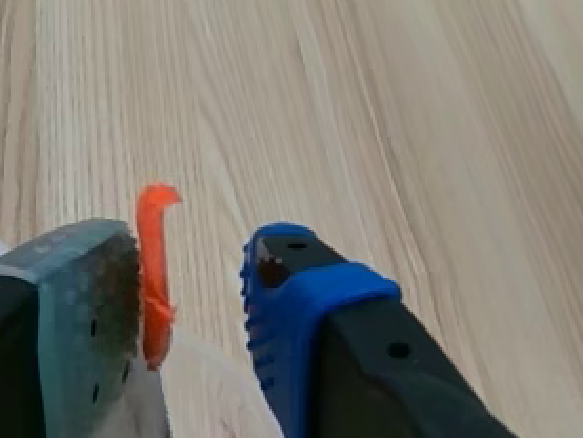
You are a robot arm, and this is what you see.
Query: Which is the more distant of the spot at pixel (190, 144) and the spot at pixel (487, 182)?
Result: The spot at pixel (487, 182), I'd say.
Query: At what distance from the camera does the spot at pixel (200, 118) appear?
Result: The camera is 15.4in from the spot at pixel (200, 118).
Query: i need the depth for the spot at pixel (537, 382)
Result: Roughly 15.2in.
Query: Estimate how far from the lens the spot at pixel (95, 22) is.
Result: Approximately 15.7in.
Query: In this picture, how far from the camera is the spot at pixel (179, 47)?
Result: That's 16.3in.
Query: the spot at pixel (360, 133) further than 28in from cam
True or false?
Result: false
